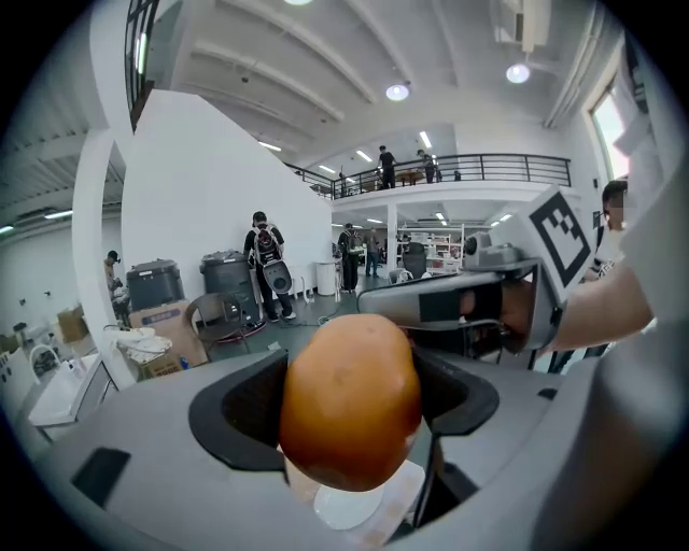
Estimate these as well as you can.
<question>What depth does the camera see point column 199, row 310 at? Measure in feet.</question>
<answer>3.9 feet</answer>
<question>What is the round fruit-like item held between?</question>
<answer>The black gripper jaws.</answer>
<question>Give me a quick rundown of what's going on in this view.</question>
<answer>A gripper is holding a rounded piece of produce close to the camera, inside a large white-walled workshop. Several people are standing around in the background, two of them up on a railed mezzanine. On the right, someone's arm is next to another device with a black-and-white marker on it.</answer>
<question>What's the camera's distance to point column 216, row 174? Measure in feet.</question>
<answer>5.6 feet</answer>
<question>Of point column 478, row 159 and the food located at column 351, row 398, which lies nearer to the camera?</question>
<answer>The food located at column 351, row 398</answer>
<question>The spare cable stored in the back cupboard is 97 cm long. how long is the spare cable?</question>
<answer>97 cm</answer>
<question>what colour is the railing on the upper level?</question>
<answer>The railing is black.</answer>
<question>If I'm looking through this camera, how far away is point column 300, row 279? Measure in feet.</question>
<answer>10.4 feet</answer>
